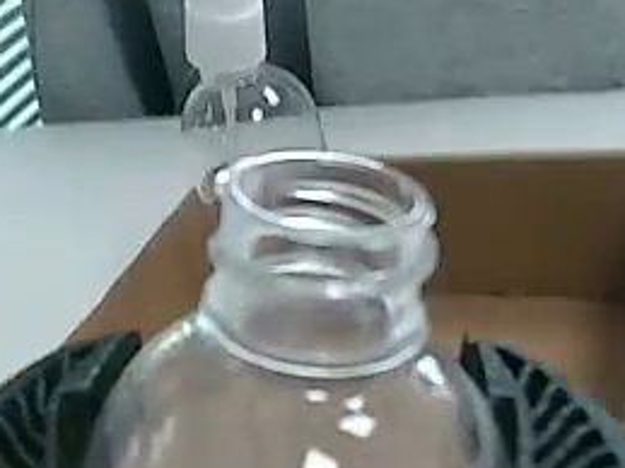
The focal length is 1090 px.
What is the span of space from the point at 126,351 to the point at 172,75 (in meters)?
0.479

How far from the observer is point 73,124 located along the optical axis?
0.541 meters

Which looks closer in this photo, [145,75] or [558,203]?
[558,203]

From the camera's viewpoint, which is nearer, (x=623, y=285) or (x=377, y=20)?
(x=623, y=285)

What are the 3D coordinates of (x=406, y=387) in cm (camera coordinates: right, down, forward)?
(0.9, 1.5, 10.5)

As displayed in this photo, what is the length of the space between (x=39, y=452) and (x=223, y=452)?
0.063ft

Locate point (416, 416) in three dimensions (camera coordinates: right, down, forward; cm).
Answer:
(1.0, 1.7, 10.5)

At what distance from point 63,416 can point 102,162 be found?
39.4cm

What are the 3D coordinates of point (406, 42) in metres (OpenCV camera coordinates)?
(0.042, -0.086, 0.486)

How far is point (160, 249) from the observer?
1.105 feet

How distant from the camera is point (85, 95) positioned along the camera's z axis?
0.596m

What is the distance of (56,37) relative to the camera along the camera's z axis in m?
0.590

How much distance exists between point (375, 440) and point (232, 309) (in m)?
0.018

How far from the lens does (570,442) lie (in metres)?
0.107

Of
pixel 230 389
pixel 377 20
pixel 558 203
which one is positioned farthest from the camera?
pixel 377 20

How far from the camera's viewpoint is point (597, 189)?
1.033 feet

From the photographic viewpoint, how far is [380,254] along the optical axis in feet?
0.325

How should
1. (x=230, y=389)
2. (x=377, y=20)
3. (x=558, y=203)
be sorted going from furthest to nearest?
1. (x=377, y=20)
2. (x=558, y=203)
3. (x=230, y=389)

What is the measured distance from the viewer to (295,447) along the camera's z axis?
10.2 cm

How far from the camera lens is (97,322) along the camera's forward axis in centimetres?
30.8

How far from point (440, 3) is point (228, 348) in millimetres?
388

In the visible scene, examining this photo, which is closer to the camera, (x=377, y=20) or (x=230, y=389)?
(x=230, y=389)

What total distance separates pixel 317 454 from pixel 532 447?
0.022 metres
